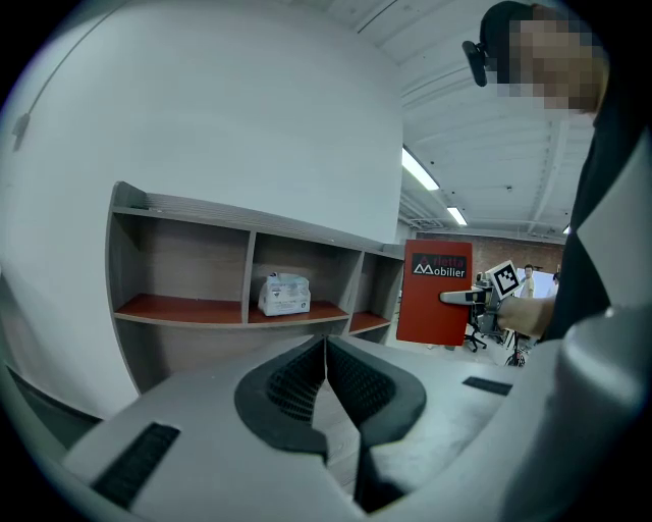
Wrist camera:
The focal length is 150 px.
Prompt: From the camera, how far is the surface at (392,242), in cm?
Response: Roughly 74.7 cm from the viewpoint.

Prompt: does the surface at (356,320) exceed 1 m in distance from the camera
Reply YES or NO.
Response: NO

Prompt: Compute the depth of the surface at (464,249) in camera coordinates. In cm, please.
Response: Approximately 30.4 cm.

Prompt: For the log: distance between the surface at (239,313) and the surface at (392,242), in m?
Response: 0.723 m or so.

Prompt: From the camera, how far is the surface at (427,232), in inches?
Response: It's roughly 199.0 in from the lens.

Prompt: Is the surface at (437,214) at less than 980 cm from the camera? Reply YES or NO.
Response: YES

